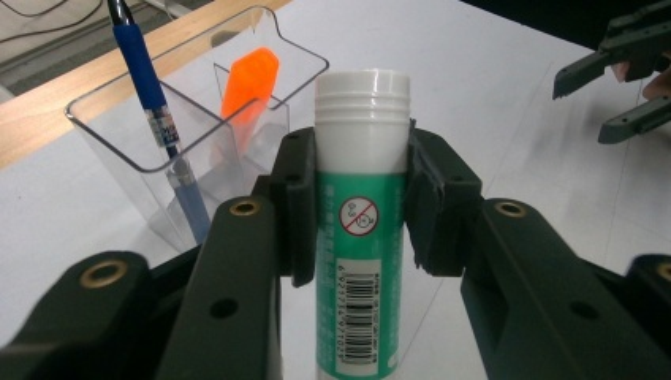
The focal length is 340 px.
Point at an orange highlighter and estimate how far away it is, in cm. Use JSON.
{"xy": [252, 76], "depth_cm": 16.3}
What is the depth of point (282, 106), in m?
0.189
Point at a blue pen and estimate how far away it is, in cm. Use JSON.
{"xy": [127, 30], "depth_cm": 15.4}
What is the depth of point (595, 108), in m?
0.350
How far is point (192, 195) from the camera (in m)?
0.164
